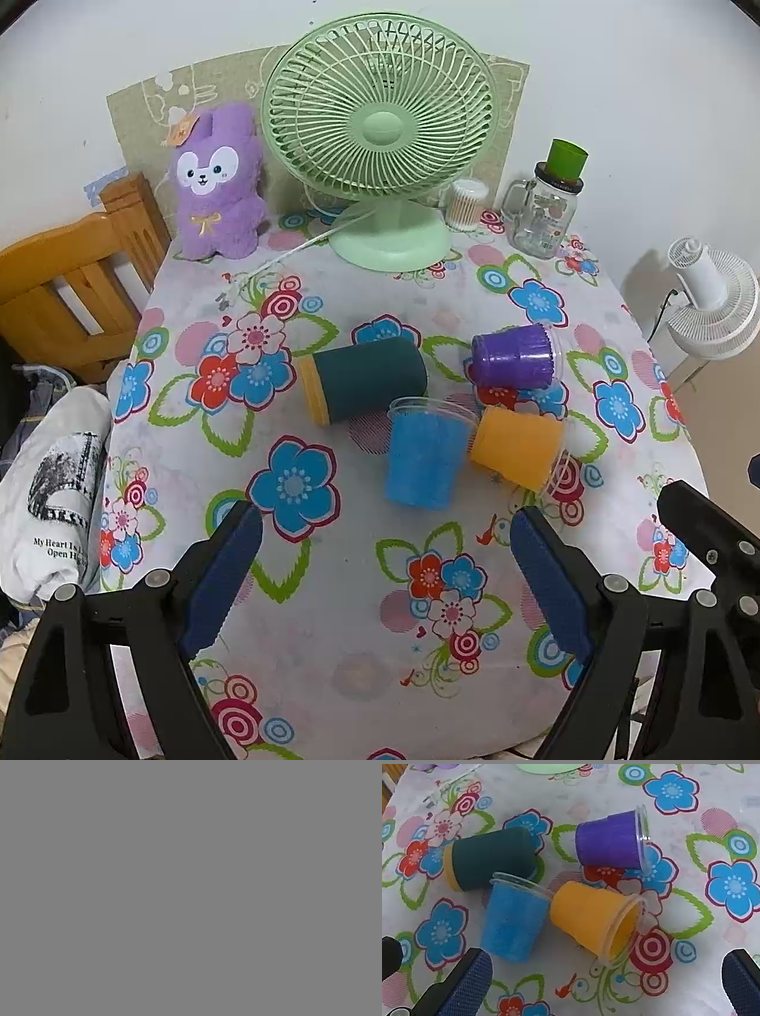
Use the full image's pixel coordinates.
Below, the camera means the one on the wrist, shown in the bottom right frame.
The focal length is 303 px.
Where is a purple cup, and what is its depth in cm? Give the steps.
Pixel: (610, 840)
Endpoints: (575, 847), (640, 839)
Apparent size = sqrt((640 - 575)^2 + (847 - 839)^2) = 65 px
Real size ≈ 7.6 cm
Depth = focal length * real size / apparent size = 303 * 7.6 / 65 = 35.4 cm
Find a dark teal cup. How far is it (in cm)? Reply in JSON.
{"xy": [494, 857], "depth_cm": 34.1}
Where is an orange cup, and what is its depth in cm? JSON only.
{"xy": [594, 916], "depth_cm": 28.2}
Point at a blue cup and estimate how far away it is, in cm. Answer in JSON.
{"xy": [513, 918], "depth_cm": 28.7}
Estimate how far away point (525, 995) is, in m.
0.302
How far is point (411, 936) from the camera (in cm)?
34.3
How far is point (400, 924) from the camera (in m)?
0.354
